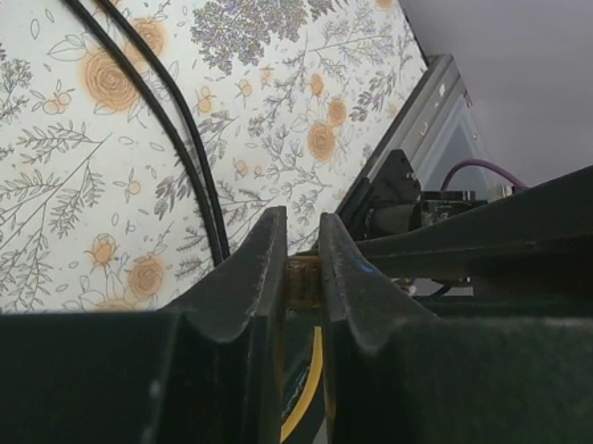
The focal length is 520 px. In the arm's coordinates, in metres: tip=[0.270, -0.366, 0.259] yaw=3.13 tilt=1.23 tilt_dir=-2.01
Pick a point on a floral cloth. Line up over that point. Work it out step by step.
Floral cloth: at (43, 192)
Going straight down, the gripper lands at: (3, 231)
Offset right in the image: about 0.021 m
Offset up in the image: about 0.024 m
Image right, in the arm's axes = (cos(yaw), sin(yaw)) = (cos(3.13), sin(3.13)) = (-1.000, 0.012)
Image up, in the arm's axes = (-sin(yaw), cos(yaw)) = (-0.012, -1.000)
Move = offset right * image right + offset up * image up = 0.021 * (-1.000, 0.012) + 0.024 * (-0.012, -1.000) = (-0.021, -0.024) m
New position = tip + move = (0.270, -0.366) + (-0.021, -0.024) = (0.249, -0.390) m
Distance to move = sqrt((-0.021)^2 + (-0.024)^2) = 0.032 m
Lined up already (within 0.02 m)? 0.032 >= 0.02, so no
